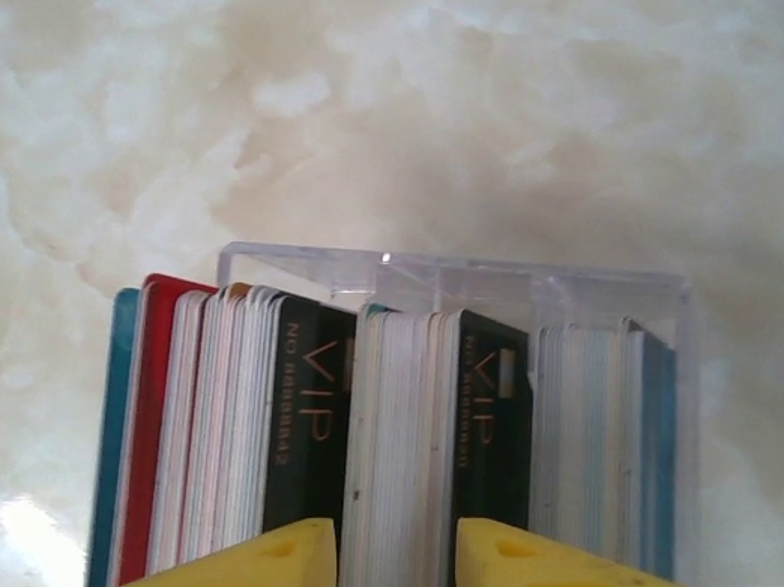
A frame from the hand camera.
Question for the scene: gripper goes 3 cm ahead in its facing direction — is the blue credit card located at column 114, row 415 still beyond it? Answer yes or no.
no
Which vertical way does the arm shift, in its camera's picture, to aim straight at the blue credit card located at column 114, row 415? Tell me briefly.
Up.
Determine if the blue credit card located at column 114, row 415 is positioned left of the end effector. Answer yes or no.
yes
